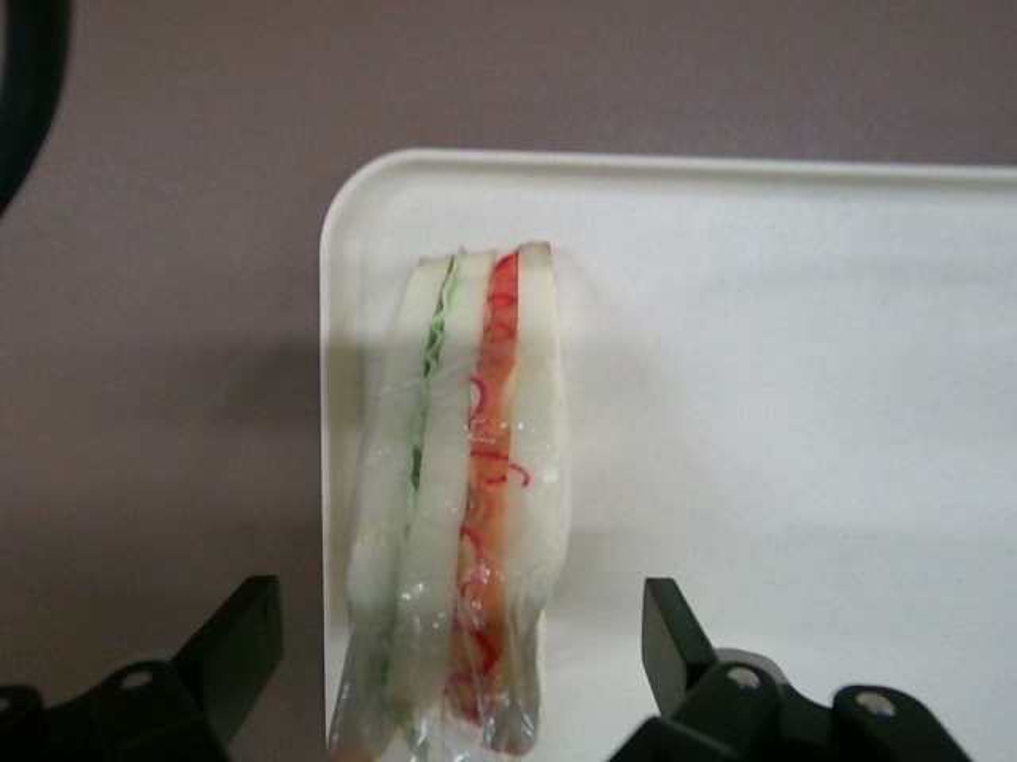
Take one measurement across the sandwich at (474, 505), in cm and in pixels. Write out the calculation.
Physical span ≈ 6.0 cm
Opposite edges: (356, 493), (569, 516)
Apparent span = √((569 − 356)² + (516 − 493)²) = 214 px
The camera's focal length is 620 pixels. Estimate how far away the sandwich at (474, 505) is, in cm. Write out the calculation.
Depth = focal length × physical span ÷ apparent span = 620 × 6.0 ÷ 214 = 17.4 cm
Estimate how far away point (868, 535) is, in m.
0.218
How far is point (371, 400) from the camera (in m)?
0.221
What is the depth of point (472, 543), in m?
0.158
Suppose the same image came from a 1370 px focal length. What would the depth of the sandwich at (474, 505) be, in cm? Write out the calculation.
Depth = focal length × physical span ÷ apparent span = 1370 × 6.0 ÷ 214 = 38.4 cm
